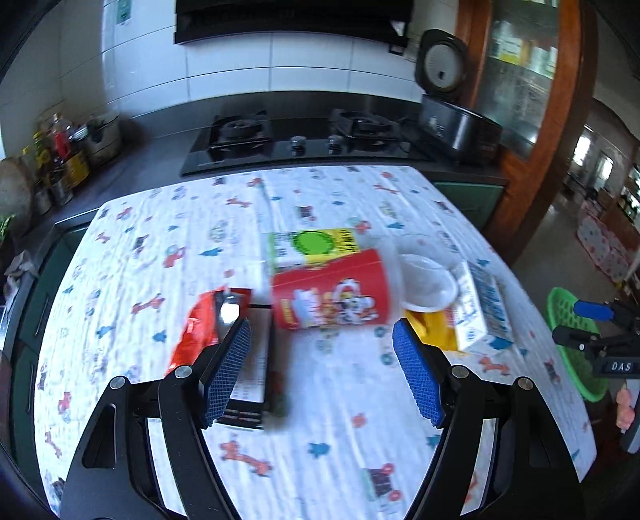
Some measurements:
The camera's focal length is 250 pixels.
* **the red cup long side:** 103 mm
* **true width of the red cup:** 57 mm
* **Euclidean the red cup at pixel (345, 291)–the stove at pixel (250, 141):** 609 mm
